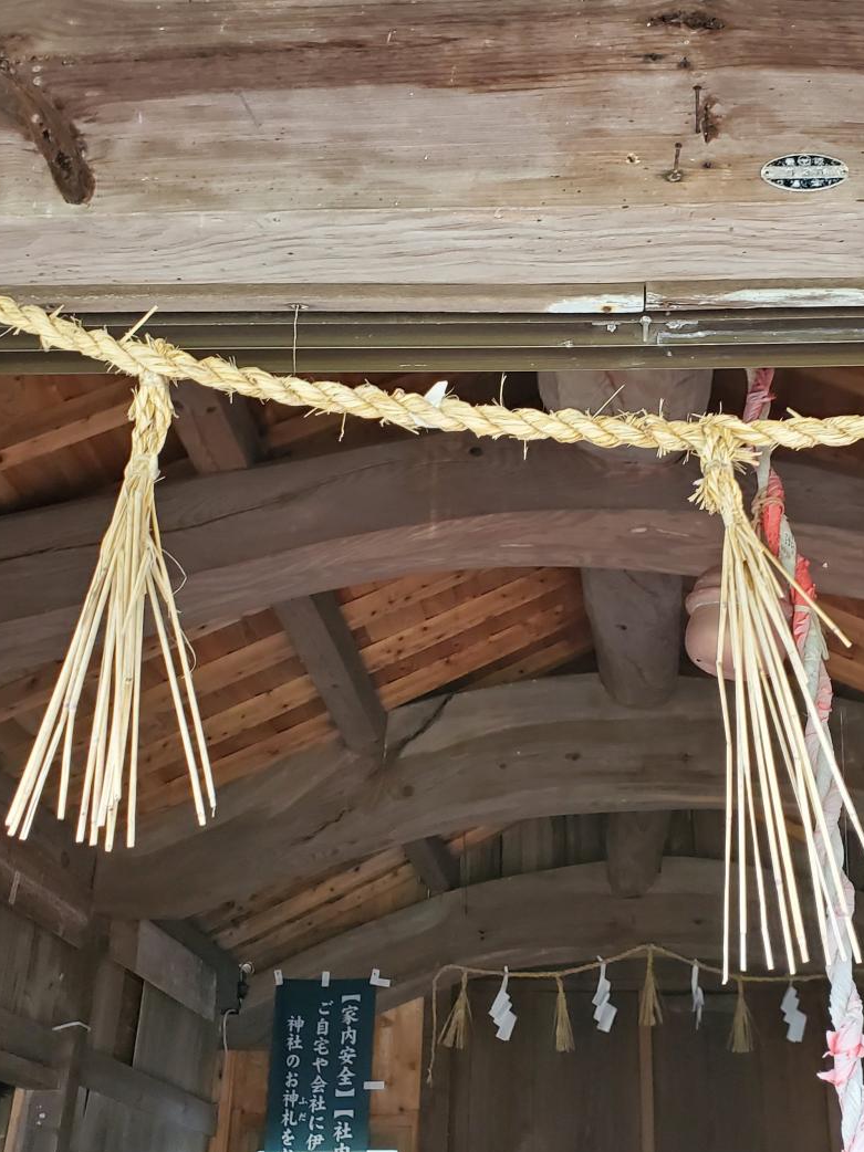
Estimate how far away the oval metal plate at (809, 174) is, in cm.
131.8
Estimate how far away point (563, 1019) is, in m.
5.39
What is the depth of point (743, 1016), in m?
5.37
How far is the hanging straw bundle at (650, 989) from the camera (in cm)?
539.8
